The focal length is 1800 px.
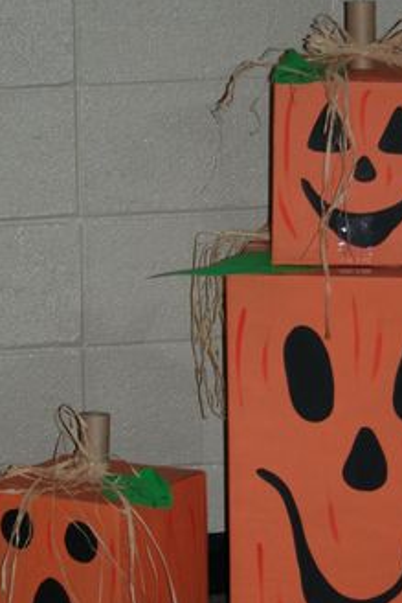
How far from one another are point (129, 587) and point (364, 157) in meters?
0.72

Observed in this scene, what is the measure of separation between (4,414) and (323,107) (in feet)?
2.77

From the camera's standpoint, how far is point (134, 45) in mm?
3061

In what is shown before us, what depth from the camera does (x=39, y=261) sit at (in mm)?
3080

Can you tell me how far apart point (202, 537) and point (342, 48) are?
2.63 feet

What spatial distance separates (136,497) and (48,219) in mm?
581

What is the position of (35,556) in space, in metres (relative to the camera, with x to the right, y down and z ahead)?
(-0.25, 0.39, 2.71)

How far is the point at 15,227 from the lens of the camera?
307cm

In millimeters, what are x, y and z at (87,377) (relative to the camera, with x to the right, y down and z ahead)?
(-198, 132, 3125)

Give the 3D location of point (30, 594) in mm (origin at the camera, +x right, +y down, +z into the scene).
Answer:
(-262, 448, 2737)

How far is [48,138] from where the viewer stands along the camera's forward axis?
3.06 metres

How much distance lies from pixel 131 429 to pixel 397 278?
713 millimetres

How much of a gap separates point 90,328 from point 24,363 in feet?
0.42

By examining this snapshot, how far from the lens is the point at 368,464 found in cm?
267

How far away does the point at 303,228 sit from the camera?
2669 millimetres

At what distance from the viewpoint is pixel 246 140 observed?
3.11 m

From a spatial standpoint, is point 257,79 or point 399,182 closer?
point 399,182

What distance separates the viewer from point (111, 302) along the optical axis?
311 centimetres

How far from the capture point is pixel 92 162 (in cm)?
307
